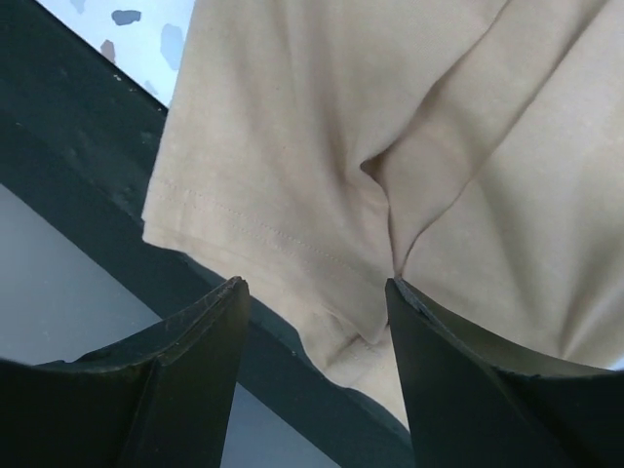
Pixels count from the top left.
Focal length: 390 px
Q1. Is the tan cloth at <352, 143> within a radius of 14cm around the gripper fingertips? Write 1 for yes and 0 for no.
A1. 1

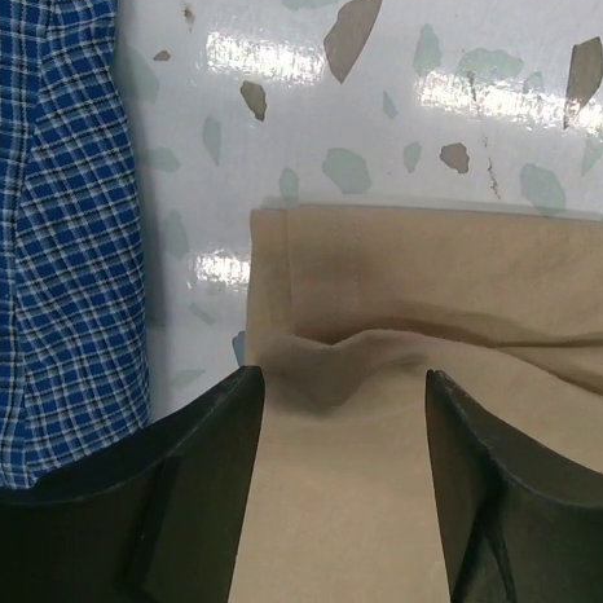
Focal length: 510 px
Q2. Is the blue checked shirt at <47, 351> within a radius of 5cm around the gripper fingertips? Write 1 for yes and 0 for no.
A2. 0

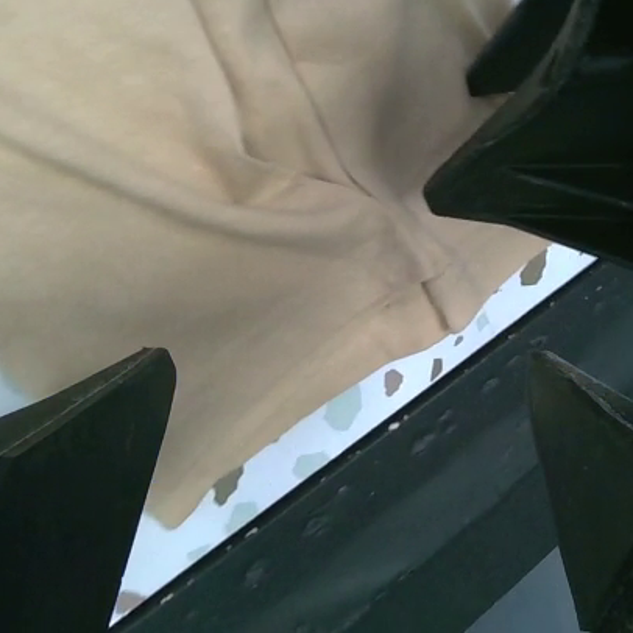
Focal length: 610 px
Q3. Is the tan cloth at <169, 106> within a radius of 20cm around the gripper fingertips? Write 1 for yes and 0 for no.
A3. 1

